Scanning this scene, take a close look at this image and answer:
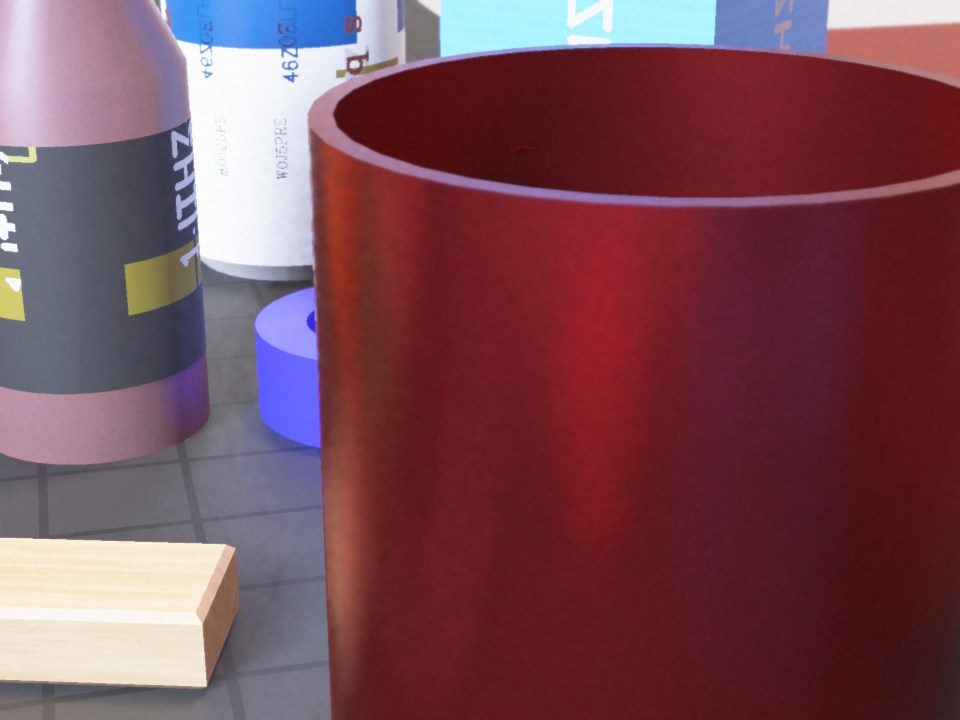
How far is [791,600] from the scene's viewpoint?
17.6 centimetres

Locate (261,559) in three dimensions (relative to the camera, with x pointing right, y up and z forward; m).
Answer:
(-0.038, -0.035, 0.288)

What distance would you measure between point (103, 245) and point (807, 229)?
0.181m

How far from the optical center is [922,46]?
15.660ft

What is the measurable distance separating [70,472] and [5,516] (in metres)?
0.020

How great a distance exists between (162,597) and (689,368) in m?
0.114

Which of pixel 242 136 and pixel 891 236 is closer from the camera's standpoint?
pixel 891 236

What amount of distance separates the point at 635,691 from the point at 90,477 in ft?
0.551

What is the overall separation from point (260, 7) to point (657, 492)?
26.0cm

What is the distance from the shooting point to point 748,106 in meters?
0.237

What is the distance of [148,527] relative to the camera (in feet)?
0.981

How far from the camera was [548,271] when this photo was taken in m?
0.165

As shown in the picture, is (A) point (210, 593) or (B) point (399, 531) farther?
(A) point (210, 593)

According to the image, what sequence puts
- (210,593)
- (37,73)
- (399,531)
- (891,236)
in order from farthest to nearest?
(37,73)
(210,593)
(399,531)
(891,236)

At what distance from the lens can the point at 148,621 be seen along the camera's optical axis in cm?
24.4

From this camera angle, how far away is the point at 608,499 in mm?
172

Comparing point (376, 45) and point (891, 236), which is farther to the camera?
point (376, 45)

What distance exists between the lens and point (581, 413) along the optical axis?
0.554 ft

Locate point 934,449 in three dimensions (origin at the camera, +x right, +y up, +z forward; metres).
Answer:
(0.049, -0.010, 0.178)

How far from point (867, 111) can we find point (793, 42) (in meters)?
0.163

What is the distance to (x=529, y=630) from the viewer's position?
0.591 ft

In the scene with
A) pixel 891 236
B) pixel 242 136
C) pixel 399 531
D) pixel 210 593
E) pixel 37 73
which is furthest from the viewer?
pixel 242 136

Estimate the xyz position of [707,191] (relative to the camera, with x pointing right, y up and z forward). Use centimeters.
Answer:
(3.4, 2.5, 24.3)
